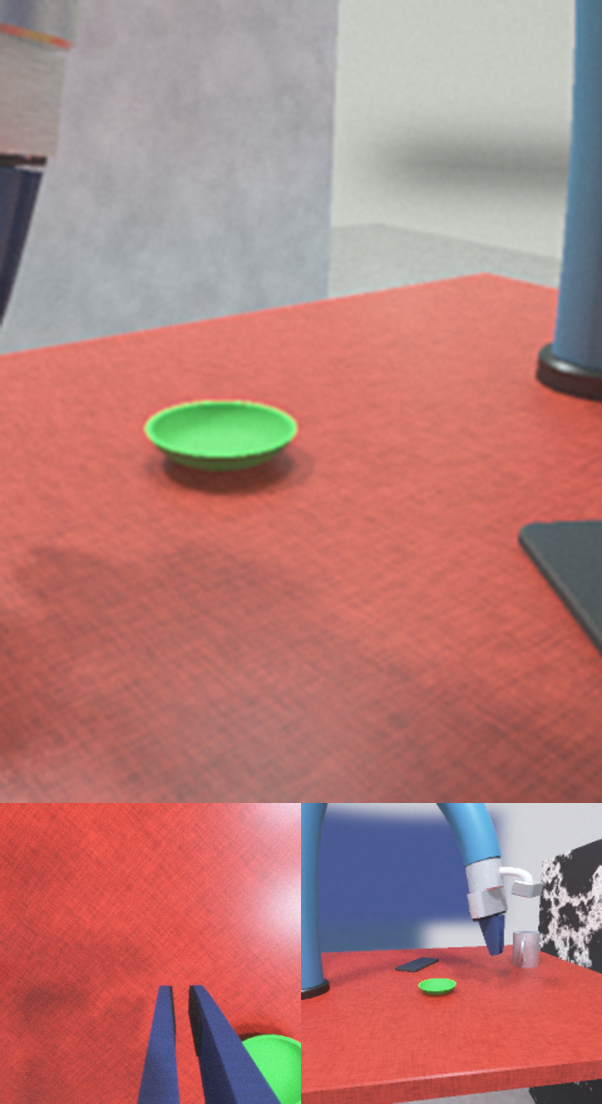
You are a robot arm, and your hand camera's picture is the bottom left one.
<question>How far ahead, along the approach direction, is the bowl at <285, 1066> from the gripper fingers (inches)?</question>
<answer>2.1</answer>
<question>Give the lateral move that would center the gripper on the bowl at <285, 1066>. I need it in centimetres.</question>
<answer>10.4 right</answer>
